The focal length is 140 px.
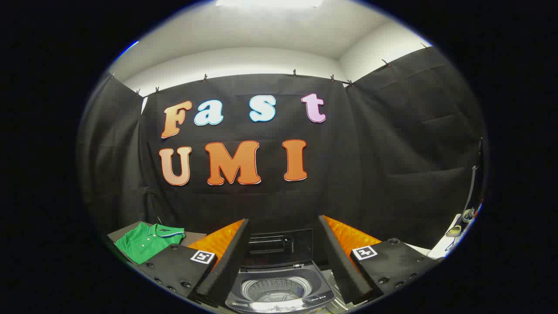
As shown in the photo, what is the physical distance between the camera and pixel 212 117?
91.1cm

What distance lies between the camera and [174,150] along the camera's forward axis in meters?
0.83

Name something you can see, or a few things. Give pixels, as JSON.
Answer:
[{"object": "striped collar", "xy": [168, 235]}, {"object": "grey counter", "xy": [117, 233]}, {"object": "small grey top-loading washing machine", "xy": [279, 292]}]

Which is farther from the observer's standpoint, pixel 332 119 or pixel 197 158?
pixel 332 119

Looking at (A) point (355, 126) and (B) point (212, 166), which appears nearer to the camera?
(B) point (212, 166)

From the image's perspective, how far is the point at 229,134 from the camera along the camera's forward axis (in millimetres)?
926

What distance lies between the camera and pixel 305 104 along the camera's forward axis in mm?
1054

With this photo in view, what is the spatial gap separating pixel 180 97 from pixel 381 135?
5.651ft

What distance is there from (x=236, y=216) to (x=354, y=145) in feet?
3.73

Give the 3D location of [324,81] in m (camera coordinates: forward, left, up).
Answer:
(1.138, -0.407, 0.892)

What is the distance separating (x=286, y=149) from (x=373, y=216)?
0.94 m

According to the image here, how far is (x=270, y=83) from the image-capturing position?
102.2 centimetres

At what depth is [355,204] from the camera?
101.0 centimetres

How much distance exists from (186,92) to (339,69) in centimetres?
180.0

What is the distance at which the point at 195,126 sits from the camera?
2.888 ft

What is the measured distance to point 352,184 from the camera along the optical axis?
1030mm

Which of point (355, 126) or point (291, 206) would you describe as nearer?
point (291, 206)

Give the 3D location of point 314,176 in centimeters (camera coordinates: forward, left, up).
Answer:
(100.0, -22.9, -13.8)
